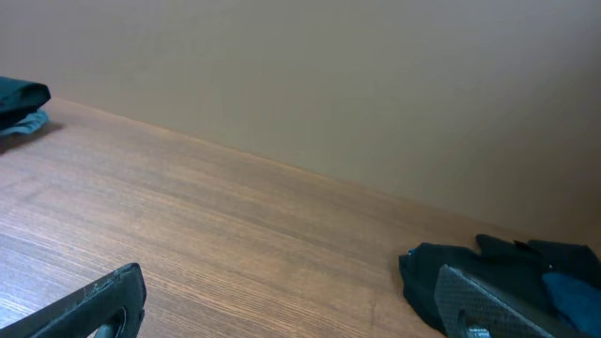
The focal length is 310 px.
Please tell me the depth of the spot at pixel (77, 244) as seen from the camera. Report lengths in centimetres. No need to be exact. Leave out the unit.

33

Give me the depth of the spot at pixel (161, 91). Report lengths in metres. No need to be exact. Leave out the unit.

0.64

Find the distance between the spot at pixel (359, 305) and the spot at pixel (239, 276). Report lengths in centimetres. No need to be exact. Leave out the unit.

14

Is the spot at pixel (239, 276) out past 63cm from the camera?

Nope.

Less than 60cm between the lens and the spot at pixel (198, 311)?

Yep.

